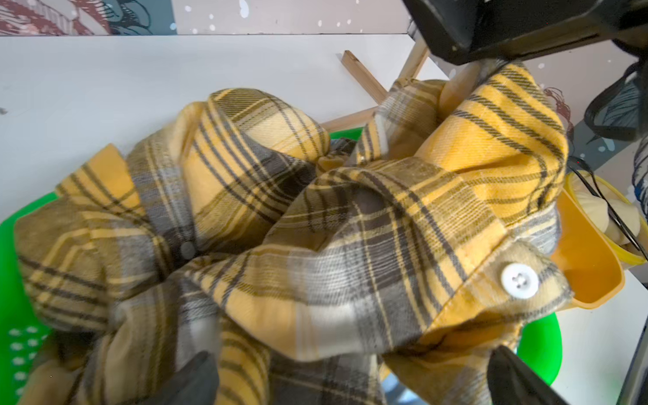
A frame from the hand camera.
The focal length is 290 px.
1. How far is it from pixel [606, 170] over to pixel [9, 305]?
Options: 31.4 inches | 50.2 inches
31.4 inches
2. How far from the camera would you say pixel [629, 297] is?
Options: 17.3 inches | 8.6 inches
17.3 inches
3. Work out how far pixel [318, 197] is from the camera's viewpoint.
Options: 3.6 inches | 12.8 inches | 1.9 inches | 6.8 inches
6.8 inches
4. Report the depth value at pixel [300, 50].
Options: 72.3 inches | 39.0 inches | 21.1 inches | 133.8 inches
21.1 inches
